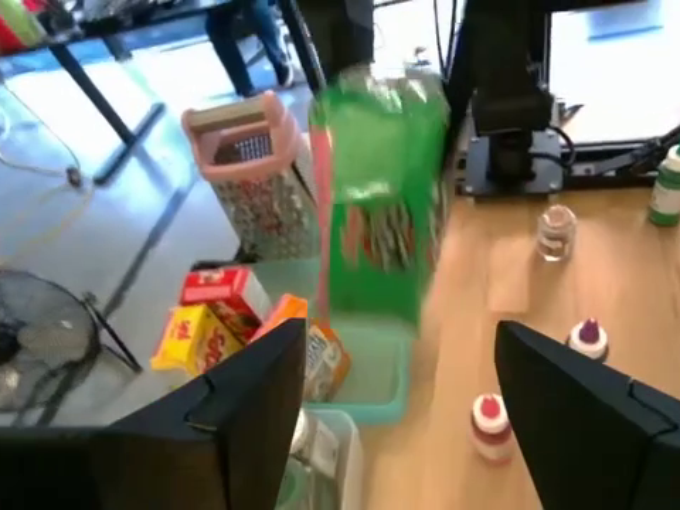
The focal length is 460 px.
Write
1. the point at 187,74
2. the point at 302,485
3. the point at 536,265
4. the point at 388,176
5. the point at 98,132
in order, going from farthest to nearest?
the point at 187,74 > the point at 98,132 > the point at 536,265 > the point at 302,485 > the point at 388,176

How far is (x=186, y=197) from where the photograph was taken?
95.94 inches

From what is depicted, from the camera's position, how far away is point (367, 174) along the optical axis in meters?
0.124

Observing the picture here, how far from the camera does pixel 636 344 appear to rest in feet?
1.449

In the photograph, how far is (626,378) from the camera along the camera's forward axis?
0.072 metres

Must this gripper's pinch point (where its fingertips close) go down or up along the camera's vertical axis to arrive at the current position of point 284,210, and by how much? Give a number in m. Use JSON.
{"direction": "up", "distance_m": 0.073}

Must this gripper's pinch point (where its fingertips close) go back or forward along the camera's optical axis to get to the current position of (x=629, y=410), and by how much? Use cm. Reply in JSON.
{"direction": "back", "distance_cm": 4.7}

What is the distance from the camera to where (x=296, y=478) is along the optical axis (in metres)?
0.352

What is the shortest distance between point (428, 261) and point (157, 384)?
5.690 feet

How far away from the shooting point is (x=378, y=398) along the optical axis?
48.9 centimetres

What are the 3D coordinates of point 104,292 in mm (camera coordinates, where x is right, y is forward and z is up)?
(-1066, 2104, -171)

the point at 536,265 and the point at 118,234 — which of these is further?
the point at 118,234

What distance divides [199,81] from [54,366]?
7.499 feet

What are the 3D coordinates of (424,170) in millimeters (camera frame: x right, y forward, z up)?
(23, 124, 23)

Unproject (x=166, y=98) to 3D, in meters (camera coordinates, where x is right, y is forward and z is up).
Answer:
(-1.219, 3.272, 1.102)

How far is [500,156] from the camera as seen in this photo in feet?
1.927

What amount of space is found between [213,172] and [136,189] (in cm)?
235.9

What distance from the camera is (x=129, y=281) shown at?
2105 mm

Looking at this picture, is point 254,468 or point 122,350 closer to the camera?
point 254,468

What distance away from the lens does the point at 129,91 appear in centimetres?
344.9

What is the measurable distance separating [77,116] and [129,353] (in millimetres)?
2465

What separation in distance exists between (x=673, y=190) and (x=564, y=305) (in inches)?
6.64

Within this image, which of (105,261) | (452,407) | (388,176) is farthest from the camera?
(105,261)

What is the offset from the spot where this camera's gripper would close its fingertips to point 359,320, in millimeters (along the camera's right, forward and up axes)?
(-8, 31, 0)

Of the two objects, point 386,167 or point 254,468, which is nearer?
point 254,468

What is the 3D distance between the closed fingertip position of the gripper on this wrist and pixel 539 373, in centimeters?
3.5

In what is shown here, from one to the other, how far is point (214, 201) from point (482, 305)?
6.626ft
